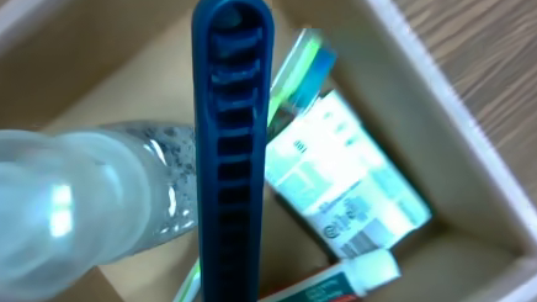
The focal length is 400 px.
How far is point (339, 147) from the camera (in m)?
0.205
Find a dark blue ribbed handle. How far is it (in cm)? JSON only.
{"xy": [230, 19], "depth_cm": 5.9}
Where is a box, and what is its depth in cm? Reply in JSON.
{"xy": [73, 62], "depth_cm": 18.1}
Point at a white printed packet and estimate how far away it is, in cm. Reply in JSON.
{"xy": [333, 174], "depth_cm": 20.7}
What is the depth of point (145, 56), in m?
0.229
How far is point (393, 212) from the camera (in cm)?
21.1
